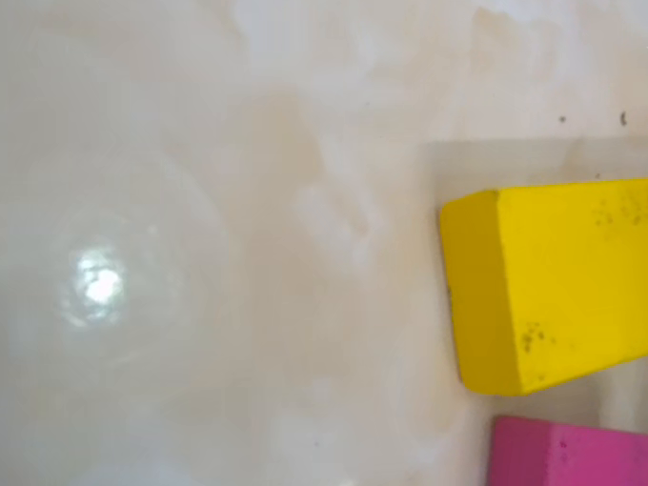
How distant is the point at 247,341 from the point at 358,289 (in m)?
0.02

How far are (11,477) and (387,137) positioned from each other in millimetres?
68

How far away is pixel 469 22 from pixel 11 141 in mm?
75

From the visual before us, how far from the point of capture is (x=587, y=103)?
0.13 metres

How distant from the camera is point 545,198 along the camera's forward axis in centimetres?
9.8

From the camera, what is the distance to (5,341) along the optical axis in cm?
7.7

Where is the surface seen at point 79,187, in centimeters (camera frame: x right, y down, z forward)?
(-2.9, -0.6, 8.3)

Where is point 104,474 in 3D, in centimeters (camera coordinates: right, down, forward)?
(-2.6, 2.7, 7.9)

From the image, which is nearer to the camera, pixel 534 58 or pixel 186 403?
pixel 186 403

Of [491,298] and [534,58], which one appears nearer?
[491,298]

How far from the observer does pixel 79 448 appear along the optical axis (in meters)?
0.08

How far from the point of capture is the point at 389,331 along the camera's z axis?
10.0 centimetres

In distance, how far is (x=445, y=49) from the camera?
11.3cm

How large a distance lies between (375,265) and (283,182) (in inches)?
0.73

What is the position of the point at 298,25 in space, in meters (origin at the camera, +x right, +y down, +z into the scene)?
(-0.003, -0.029, 0.100)

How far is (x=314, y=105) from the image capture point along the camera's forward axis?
0.10 metres

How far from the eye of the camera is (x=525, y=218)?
0.314 feet

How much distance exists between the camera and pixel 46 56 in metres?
0.08
